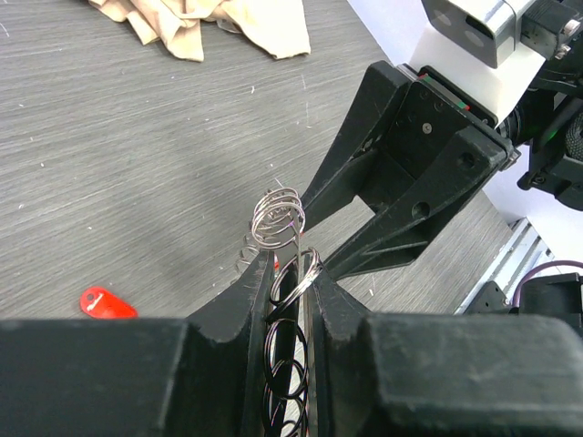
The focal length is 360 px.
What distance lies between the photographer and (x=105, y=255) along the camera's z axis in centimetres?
30.8

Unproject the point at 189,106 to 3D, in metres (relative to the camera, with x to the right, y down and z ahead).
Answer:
(-0.118, -0.131, 0.410)

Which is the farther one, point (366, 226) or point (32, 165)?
point (32, 165)

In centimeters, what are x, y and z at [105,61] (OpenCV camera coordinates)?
(-20.1, -17.1, 38.1)

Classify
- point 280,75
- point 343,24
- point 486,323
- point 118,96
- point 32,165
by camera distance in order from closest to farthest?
point 486,323, point 32,165, point 118,96, point 280,75, point 343,24

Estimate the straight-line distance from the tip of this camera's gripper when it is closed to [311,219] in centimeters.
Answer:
8.0

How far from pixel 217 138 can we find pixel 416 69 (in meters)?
0.267

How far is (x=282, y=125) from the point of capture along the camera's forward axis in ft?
1.531

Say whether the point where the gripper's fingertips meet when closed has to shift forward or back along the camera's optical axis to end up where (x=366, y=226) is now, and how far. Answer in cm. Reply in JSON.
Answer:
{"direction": "forward", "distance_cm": 4.6}

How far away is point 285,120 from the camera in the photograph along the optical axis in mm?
473

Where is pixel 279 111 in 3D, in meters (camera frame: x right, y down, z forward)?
(-0.017, -0.144, 0.474)

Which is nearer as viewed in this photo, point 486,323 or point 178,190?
point 486,323

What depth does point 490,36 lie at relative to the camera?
139 millimetres

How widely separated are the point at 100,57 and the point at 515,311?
0.587 metres

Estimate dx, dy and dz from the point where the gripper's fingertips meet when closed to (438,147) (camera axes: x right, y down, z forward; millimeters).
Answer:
(80, -55, 38)

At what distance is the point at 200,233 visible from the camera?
0.357m

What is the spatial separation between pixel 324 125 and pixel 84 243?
1.114ft

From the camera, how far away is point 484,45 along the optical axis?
0.150 metres

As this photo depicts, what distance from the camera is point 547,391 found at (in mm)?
31

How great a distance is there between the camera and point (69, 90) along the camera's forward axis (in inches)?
13.78

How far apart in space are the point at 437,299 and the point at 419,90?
1.204 feet

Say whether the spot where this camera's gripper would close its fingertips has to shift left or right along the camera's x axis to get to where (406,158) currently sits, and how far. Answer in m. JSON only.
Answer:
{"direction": "right", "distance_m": 0.069}

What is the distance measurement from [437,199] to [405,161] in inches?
1.63

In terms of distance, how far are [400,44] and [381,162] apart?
56.5cm

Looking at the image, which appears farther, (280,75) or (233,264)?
(280,75)

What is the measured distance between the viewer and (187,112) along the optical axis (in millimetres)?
405

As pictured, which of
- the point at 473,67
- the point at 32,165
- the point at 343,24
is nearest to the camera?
the point at 473,67
